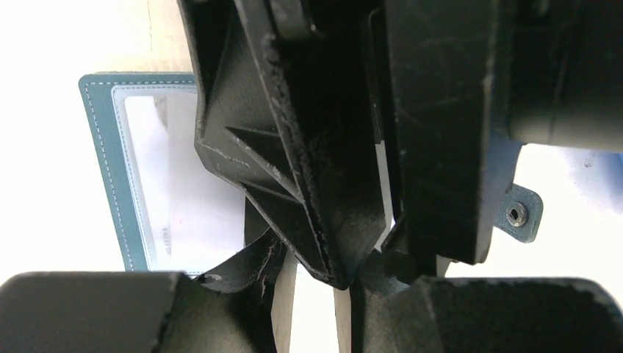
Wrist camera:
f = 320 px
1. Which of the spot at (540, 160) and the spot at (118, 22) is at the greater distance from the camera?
The spot at (540, 160) is the farther one.
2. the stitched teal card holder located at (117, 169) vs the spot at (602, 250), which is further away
The spot at (602, 250) is farther.
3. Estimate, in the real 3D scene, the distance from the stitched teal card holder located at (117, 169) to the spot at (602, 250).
About 25.9 centimetres.
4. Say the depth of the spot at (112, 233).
Depth: 15.5 centimetres.
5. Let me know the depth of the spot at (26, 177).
Around 14.3 centimetres.
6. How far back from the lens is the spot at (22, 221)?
Around 15.0 centimetres.
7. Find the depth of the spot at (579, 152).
It's roughly 15.9 centimetres from the lens.
